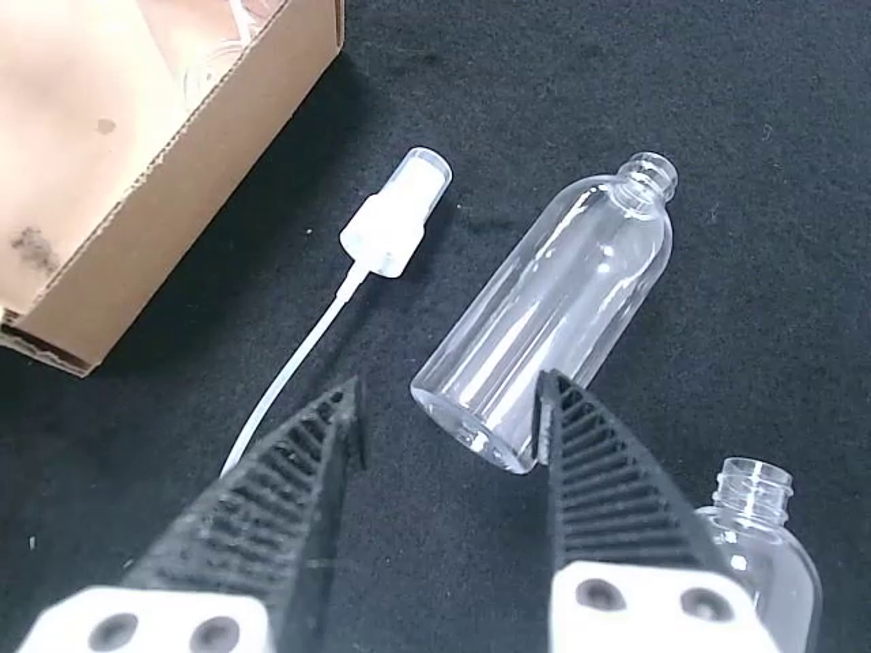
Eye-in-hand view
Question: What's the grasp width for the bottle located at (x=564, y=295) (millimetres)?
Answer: Approx. 44 mm

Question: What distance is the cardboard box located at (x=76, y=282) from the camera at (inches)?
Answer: Approx. 6.5 in

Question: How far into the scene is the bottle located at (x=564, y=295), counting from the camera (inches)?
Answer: Approx. 7.2 in

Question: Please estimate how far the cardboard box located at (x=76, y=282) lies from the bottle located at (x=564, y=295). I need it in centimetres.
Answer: Approx. 13.5 cm

